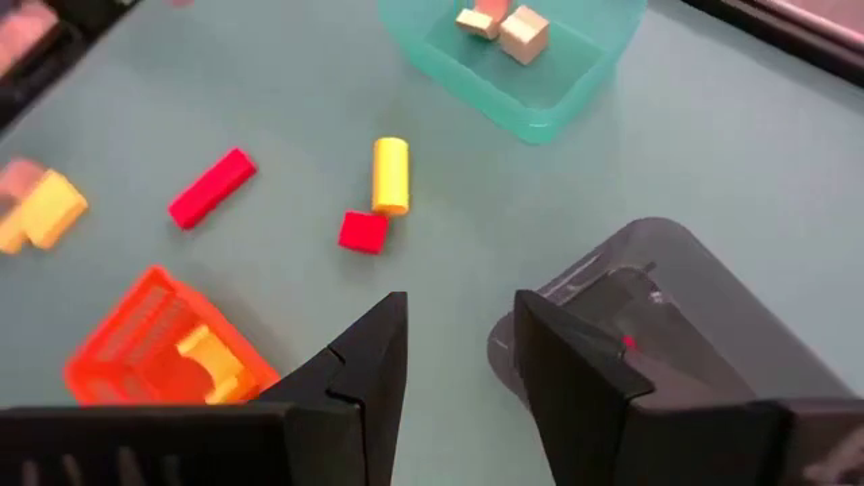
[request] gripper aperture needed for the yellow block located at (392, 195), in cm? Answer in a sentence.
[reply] Edge to edge, the yellow block located at (392, 195) spans 2.9 centimetres.
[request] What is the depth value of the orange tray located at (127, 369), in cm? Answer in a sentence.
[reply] The camera is separated from the orange tray located at (127, 369) by 38.0 centimetres.
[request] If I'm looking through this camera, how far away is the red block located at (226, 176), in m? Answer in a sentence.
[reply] The z-distance from the camera to the red block located at (226, 176) is 0.418 metres.
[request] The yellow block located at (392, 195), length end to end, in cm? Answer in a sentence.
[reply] The physical length of the yellow block located at (392, 195) comes to roughly 6.5 centimetres.
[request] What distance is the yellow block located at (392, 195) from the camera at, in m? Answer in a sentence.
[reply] Along the camera's viewing axis, the yellow block located at (392, 195) is 0.359 metres out.
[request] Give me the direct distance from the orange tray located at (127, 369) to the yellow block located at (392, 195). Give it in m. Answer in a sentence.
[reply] In the real scene, the orange tray located at (127, 369) and the yellow block located at (392, 195) are separated by 0.277 metres, point to point.
